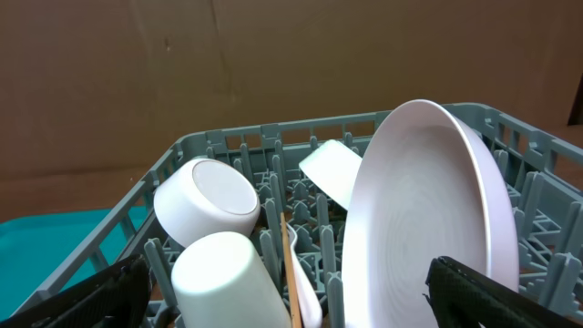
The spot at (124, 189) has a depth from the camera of 22.8 inches.
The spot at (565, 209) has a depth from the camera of 12.4 inches.
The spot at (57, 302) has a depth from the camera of 2.4 inches.
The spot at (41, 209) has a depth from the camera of 21.5 inches.
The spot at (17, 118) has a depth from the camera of 25.2 inches.
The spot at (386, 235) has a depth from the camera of 9.9 inches.
